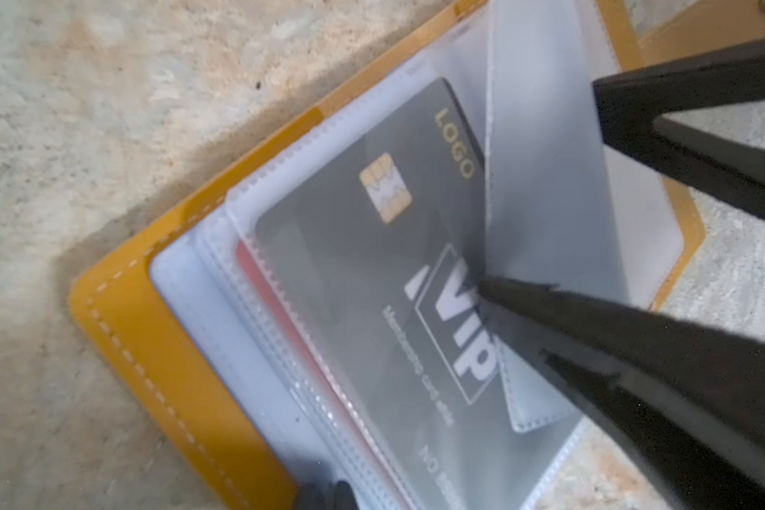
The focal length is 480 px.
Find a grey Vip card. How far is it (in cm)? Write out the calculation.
Location: (368, 242)
Opposite edges: (345, 151), (521, 507)
Size in pixels = √((521 − 345)² + (507 − 151)²) = 397 px
Physical size ≈ 8.4 cm
Distance from the camera = focal length × physical size ÷ size in pixels = 480 × 8.4 ÷ 397 = 10.2 cm
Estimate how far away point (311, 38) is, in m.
0.105
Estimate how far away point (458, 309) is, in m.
0.102
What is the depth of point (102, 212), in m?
0.085
